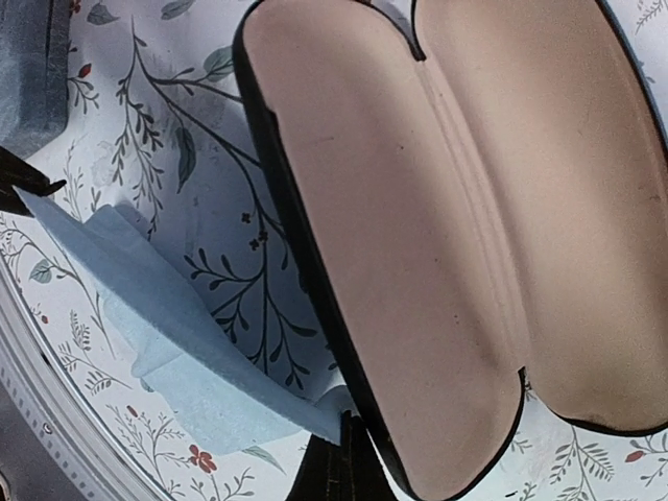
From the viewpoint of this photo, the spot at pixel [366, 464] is 7 cm away.
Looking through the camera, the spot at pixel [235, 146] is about 13 cm away.
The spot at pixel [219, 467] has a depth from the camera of 16 cm.
